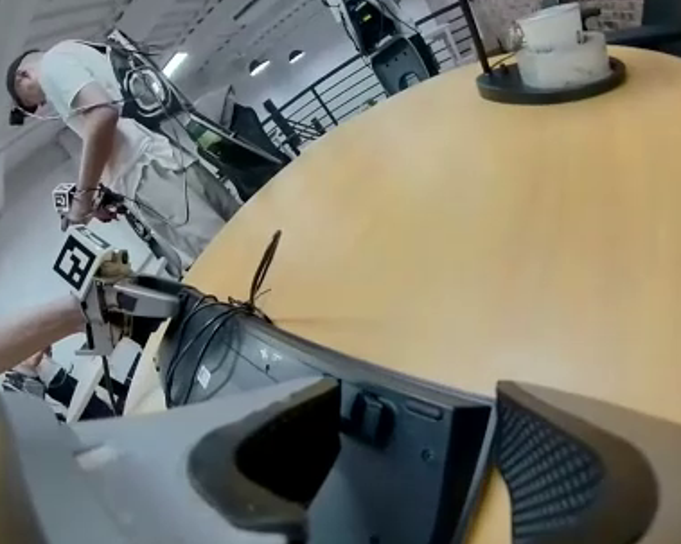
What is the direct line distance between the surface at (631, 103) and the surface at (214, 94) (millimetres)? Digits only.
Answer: 2353
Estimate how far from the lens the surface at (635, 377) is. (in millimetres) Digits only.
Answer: 64
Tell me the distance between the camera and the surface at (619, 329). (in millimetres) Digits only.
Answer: 77
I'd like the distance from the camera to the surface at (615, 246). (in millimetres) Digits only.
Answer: 94
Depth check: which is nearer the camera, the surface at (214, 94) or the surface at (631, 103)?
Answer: surface at (631, 103)
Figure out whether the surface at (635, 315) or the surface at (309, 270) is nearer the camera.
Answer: surface at (635, 315)
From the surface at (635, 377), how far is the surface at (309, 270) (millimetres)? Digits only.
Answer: 267
